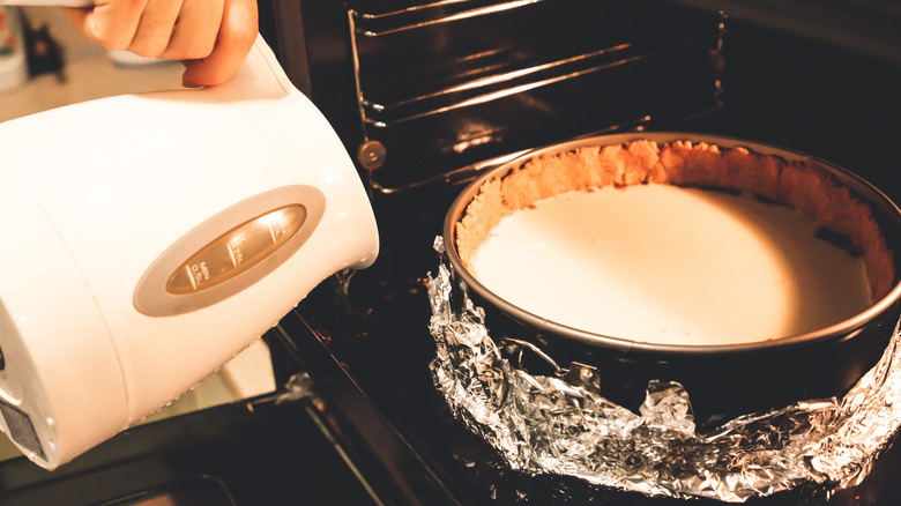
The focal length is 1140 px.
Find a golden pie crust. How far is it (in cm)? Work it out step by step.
Location: (692, 175)
Endpoints: (488, 181), (869, 206)
Apparent span = sqrt((869 - 488)^2 + (206 - 181)^2) = 382 px
Physical span ≈ 21.0 cm
Distance from the camera = focal length * physical span / apparent span = 1140 * 21.0 / 382 = 62.7 cm
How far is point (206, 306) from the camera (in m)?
0.464
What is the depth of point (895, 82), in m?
0.631
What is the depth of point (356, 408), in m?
0.550
